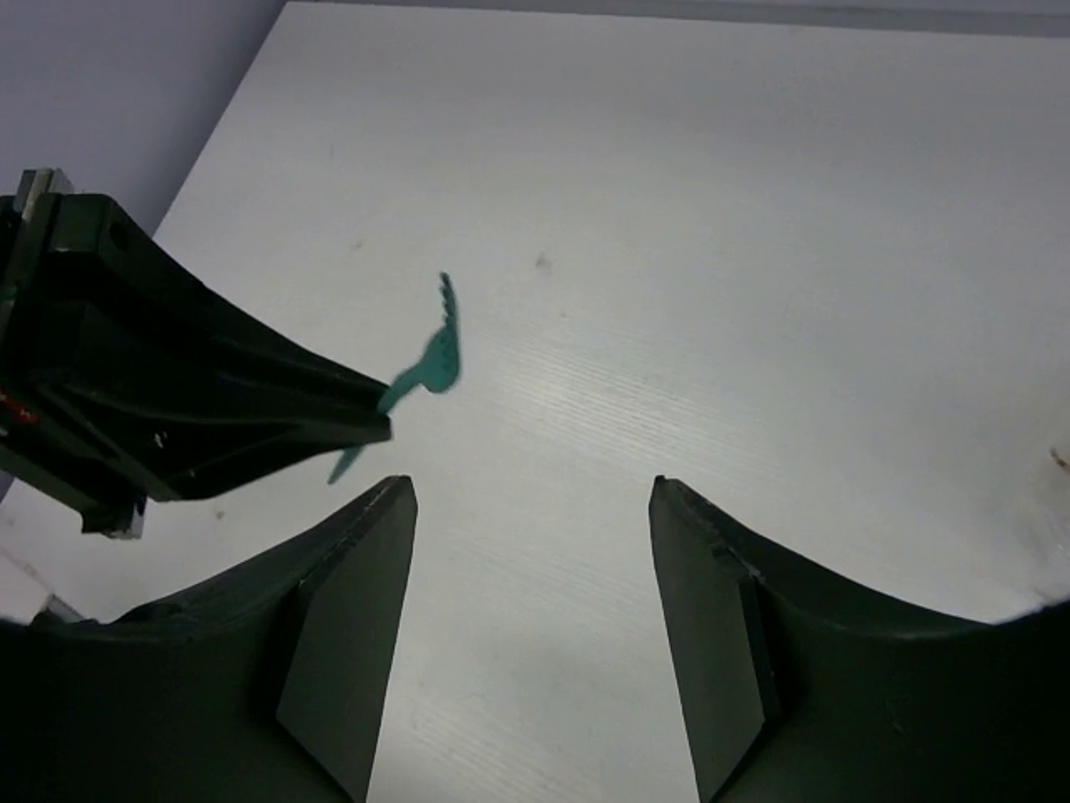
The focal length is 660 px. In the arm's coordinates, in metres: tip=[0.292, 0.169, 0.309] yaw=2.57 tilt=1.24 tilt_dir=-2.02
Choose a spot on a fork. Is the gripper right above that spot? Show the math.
Fork: at (438, 352)
Where the gripper would land: (695, 595)
Gap right in the image ≈ -0.049 m
Gap up in the image ≈ 0.061 m
Image right, in the arm's axes = (cos(yaw), sin(yaw)) = (cos(2.57), sin(2.57)) = (-0.841, 0.541)
Image up, in the arm's axes = (-sin(yaw), cos(yaw)) = (-0.541, -0.841)
Move = gap right × image right + gap up × image up = -0.049 × (-0.841, 0.541) + 0.061 × (-0.541, -0.841) = (0.008, -0.078) m
New position = tip + move = (0.292, 0.169) + (0.008, -0.078) = (0.300, 0.091) m
Length of the move = √(0.008² + (-0.078)²) = 0.078 m
Lined up (within 0.02 m)? 0.078 ≥ 0.02, so no
